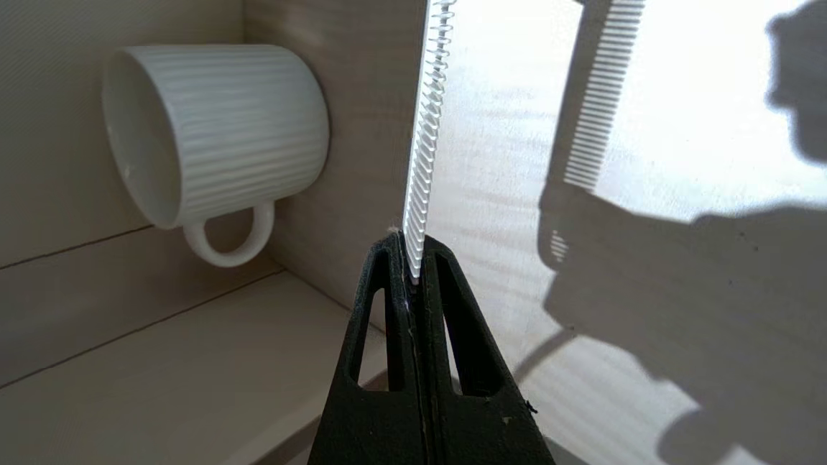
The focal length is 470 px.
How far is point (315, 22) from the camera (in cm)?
25.9
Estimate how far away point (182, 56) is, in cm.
22.9
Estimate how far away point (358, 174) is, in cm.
27.4
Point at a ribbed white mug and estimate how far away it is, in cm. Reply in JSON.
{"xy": [215, 136], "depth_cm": 22.6}
